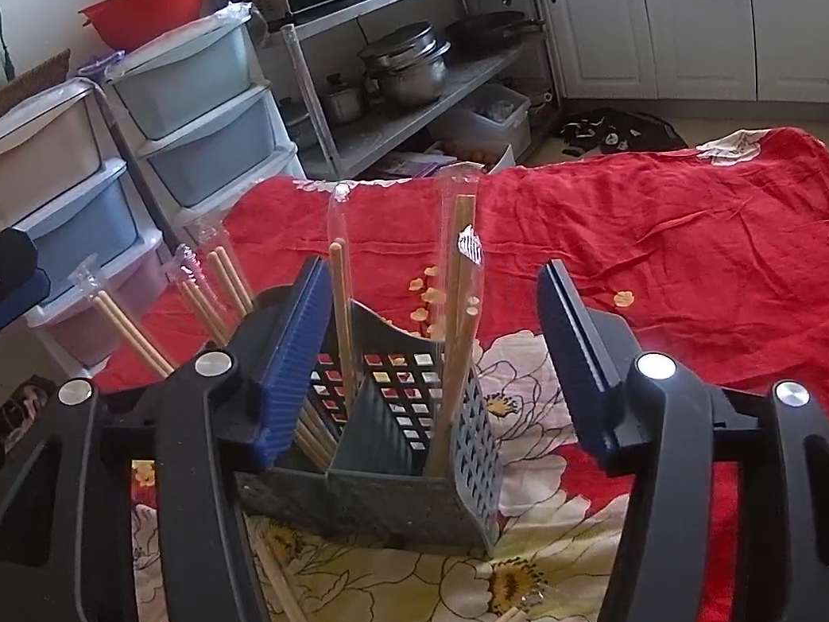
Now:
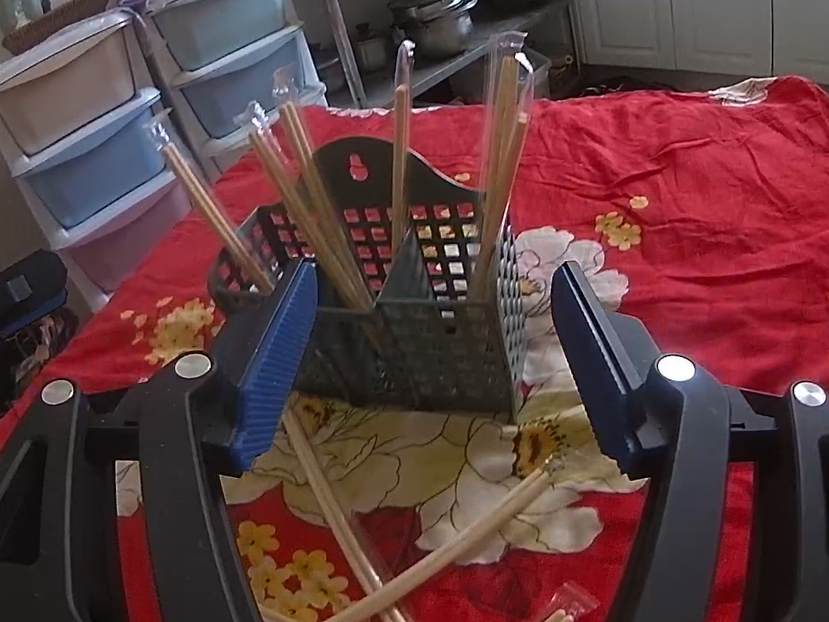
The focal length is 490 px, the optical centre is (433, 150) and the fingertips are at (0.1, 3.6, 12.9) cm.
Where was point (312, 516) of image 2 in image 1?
out of view
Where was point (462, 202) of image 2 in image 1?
[419, 352]
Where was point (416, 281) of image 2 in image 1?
[377, 424]
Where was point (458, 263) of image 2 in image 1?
[421, 404]
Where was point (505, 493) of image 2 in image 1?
out of view
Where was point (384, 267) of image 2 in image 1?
[344, 404]
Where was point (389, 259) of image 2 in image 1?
[348, 402]
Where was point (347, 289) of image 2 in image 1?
[302, 436]
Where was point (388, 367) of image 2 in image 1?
[354, 509]
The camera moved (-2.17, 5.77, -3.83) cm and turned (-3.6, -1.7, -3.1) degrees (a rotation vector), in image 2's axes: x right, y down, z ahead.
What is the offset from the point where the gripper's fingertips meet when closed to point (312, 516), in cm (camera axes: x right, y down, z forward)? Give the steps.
Same point in image 1: out of view, so can't triangulate
Estimated depth ~ 21.9 cm
Right of the camera ~ -7.0 cm
Down from the camera ~ 21.3 cm
Offset = (right, down, depth) - fingertips = (-7.0, 21.3, 21.9) - (0.1, 3.6, 12.9) = (-7.1, 17.7, 9.0) cm
Would closing now pinch that exact spot? no
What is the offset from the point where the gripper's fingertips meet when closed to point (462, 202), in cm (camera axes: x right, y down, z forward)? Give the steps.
Same point in image 1: (419, 352)
Lens distortion: too large to triangulate
Estimated depth ~ 27.8 cm
Right of the camera = (x - centre x) * depth / focal length = (462 - 433) * 27.8 / 490 = 1.6 cm
Down from the camera = (y - centre y) * depth / focal length = (202 - 150) * 27.8 / 490 = 3.0 cm
Offset = (right, down, depth) - fingertips = (1.6, 3.0, 27.8) - (0.1, 3.6, 12.9) = (1.5, -0.6, 14.9) cm
Would closing now pinch that exact spot? no
